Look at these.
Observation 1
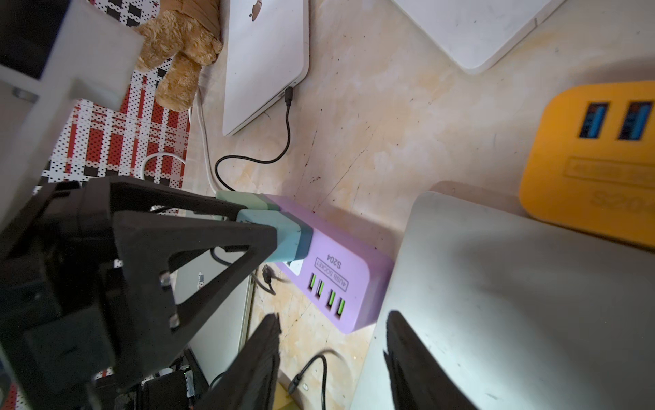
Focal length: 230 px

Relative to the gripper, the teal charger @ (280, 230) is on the left.
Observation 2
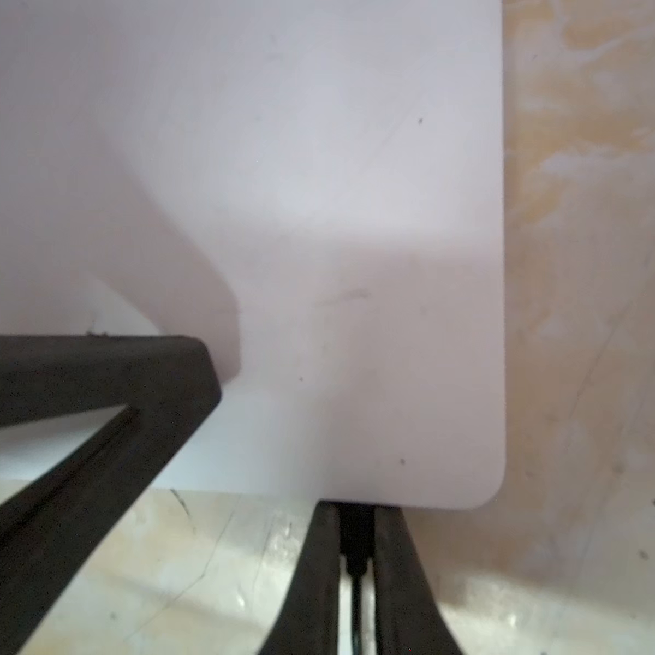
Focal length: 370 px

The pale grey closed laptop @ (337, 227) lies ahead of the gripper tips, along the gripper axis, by 20 millimeters.
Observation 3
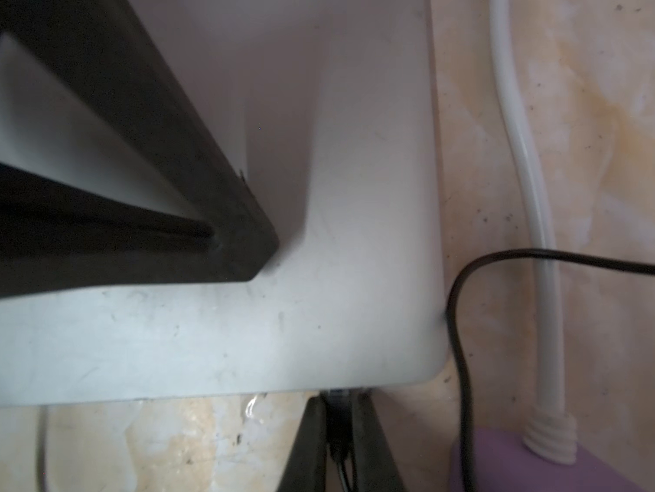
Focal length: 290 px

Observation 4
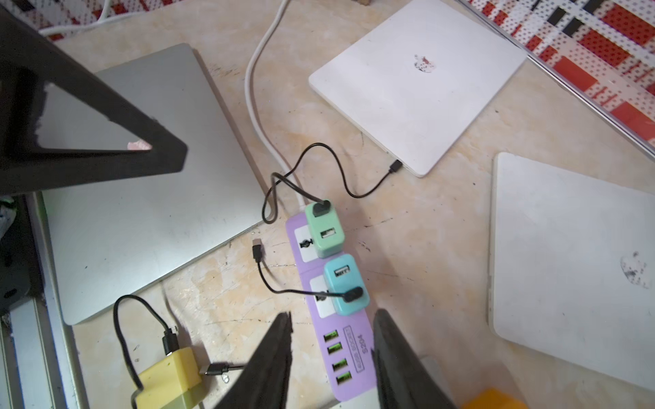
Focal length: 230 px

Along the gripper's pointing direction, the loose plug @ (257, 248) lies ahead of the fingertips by 140 millimeters.
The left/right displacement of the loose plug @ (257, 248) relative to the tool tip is 80 millimeters left.
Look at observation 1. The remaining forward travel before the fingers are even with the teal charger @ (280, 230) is 74 millimeters.
